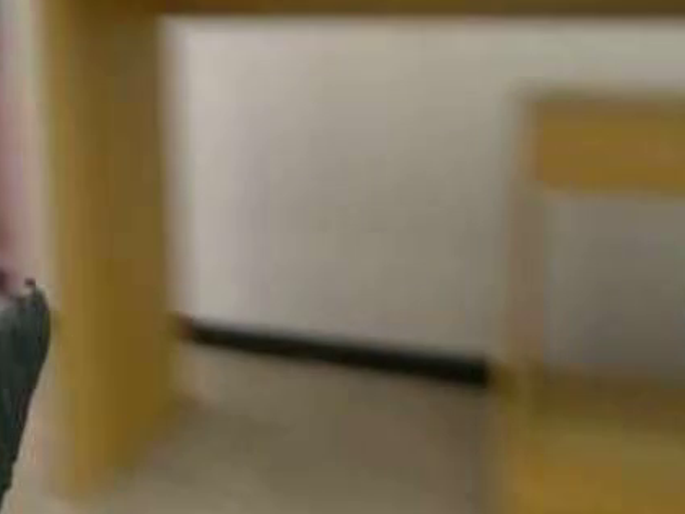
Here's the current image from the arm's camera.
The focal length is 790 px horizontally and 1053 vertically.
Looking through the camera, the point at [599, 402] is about 1.3 m away.
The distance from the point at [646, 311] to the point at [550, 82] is 0.4 m.
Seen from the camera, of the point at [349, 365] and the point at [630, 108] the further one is the point at [349, 365].
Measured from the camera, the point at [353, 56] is 1.6 m away.
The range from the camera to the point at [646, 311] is 1.5 m.
